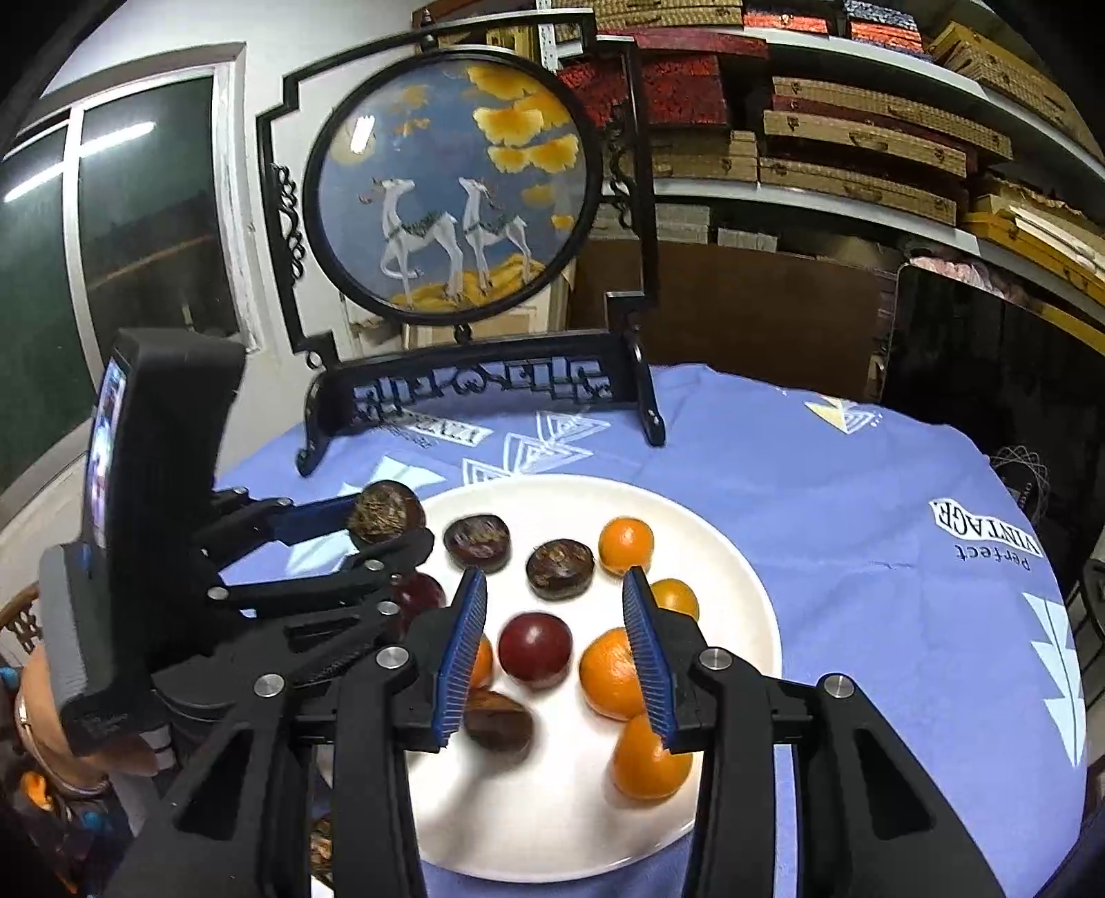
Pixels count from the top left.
Width-wise, the dark brown fruit at column 561, row 566 comes in at 4.0 centimeters.
The segment joining the dark brown fruit at column 561, row 566 and the white plate at column 546, row 818 has a length of 14.2 centimeters.
In this photo, of the black carved stand and the white plate, the more distant one is the black carved stand.
